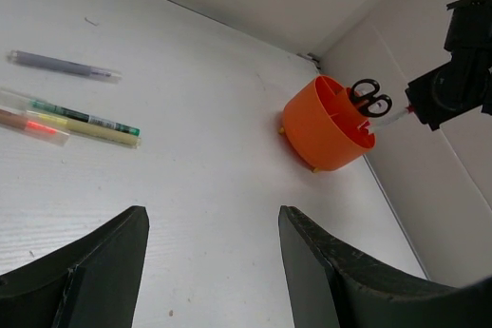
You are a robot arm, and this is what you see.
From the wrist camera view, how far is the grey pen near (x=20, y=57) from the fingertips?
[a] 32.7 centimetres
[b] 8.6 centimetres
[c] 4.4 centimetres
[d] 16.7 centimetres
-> [a] 32.7 centimetres
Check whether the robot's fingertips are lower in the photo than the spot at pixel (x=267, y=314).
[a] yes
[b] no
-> [b] no
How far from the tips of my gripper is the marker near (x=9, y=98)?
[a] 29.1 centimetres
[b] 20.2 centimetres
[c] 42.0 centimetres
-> [a] 29.1 centimetres
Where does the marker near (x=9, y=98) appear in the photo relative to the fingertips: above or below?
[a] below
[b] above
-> [b] above
